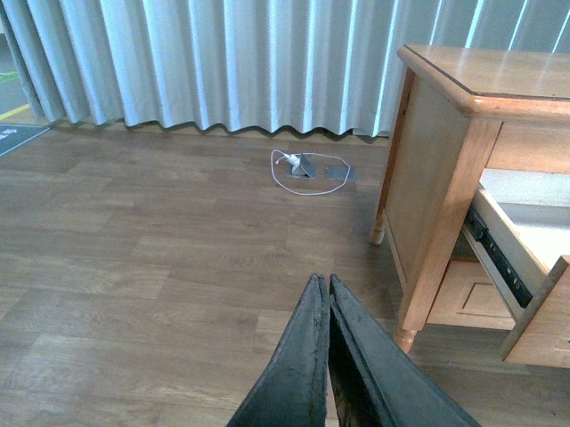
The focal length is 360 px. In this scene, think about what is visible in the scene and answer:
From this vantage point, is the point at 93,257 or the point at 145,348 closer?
the point at 145,348

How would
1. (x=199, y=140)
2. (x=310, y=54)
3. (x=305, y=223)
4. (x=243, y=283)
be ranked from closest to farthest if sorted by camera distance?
(x=243, y=283) → (x=305, y=223) → (x=310, y=54) → (x=199, y=140)

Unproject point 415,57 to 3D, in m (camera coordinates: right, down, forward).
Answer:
(0.233, -0.288, 0.630)

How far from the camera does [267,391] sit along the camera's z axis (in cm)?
6.0

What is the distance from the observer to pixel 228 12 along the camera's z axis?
136.4 centimetres

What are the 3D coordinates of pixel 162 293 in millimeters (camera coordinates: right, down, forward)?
(-293, 178, 849)

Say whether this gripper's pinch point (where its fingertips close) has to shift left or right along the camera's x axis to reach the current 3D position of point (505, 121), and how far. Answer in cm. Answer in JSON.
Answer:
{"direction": "right", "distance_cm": 25.3}

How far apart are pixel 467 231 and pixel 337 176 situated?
919 millimetres

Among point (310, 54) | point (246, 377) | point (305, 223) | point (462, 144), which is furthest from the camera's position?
point (310, 54)

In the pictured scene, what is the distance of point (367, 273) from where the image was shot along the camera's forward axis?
0.930 metres

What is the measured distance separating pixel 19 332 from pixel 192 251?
1.367ft

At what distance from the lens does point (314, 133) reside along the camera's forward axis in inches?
70.30

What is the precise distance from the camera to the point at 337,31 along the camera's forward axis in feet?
4.676

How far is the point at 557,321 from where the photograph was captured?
348 mm

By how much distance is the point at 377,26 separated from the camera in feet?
4.654

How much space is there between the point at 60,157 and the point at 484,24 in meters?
1.771

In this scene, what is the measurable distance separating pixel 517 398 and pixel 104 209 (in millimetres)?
1177

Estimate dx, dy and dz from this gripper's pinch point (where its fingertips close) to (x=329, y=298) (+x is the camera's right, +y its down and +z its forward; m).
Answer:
(0.000, 0.001, -0.017)

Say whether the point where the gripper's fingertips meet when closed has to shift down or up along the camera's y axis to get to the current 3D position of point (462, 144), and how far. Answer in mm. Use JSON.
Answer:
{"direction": "up", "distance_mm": 111}

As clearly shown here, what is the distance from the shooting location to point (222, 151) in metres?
1.562

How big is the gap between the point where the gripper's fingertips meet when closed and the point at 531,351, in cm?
39.6

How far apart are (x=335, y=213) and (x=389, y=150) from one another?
1.216ft

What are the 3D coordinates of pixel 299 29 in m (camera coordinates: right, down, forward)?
(0.060, -0.762, 1.423)

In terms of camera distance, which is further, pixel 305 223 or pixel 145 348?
pixel 305 223

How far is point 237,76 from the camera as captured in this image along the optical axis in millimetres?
1532

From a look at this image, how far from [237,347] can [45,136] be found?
1.502 meters

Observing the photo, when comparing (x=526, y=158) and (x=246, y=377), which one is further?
(x=246, y=377)
